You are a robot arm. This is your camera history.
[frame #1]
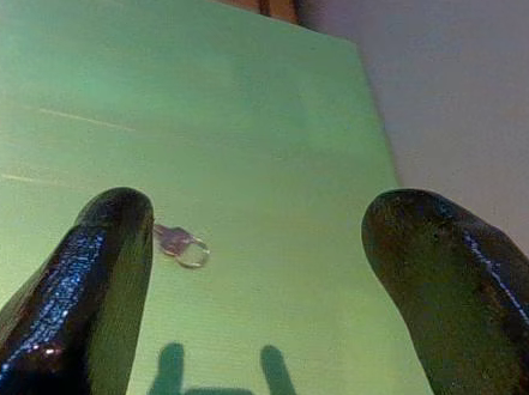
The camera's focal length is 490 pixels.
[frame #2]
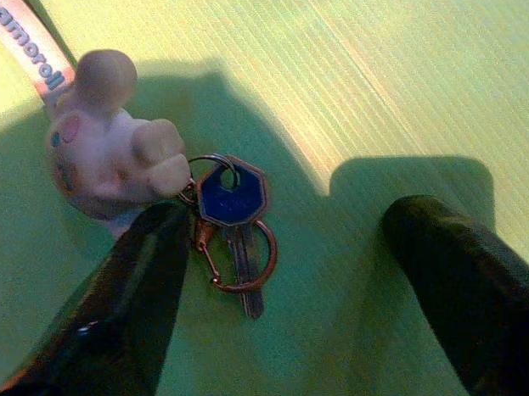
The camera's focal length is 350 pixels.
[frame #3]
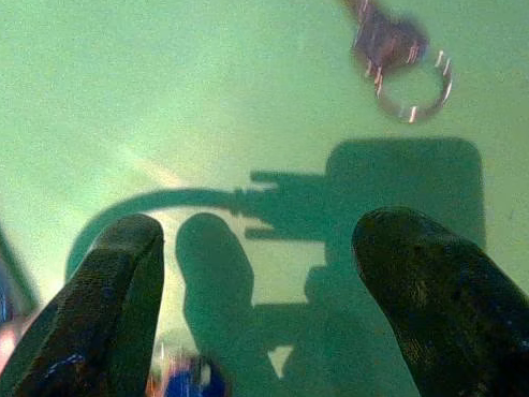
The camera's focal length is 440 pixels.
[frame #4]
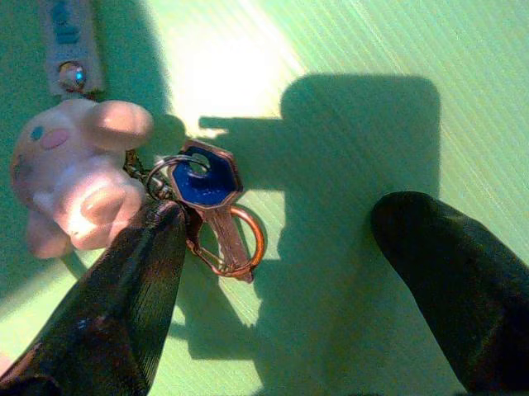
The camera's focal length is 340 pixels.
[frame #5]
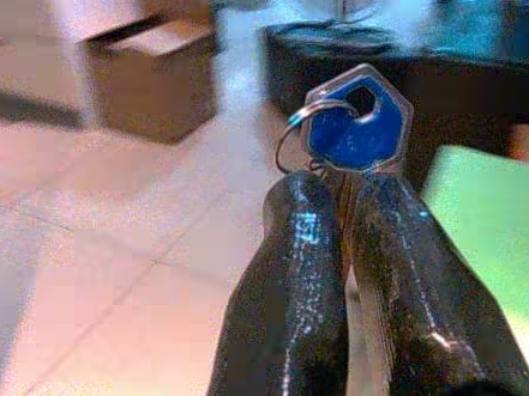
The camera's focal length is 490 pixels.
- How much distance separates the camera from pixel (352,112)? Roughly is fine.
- 105 mm
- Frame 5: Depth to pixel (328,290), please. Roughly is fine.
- 64 mm
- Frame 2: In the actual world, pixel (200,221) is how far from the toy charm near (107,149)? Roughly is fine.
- 31 mm
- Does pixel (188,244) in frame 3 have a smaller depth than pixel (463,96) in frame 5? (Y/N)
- Y
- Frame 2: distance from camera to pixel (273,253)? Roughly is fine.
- 102 mm
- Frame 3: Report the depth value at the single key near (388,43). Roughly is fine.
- 129 mm
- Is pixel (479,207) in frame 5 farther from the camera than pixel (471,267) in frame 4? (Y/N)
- Y
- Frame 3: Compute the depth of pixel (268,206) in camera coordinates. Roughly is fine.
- 129 mm
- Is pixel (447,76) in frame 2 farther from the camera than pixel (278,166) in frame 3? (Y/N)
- N
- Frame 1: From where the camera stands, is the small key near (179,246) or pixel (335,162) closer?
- the small key near (179,246)
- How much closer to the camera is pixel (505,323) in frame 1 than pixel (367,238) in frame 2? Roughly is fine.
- 35 mm
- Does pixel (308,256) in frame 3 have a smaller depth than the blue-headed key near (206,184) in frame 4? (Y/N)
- N
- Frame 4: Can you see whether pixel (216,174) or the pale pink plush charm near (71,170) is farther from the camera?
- pixel (216,174)
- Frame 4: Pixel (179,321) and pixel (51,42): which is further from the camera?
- pixel (179,321)
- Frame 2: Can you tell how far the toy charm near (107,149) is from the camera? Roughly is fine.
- 88 mm
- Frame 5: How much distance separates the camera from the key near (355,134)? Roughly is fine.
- 103 mm
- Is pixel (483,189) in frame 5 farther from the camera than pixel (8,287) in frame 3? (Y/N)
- Y
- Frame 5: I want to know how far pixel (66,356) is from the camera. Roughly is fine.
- 1021 mm
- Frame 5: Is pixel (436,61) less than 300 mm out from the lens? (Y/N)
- N
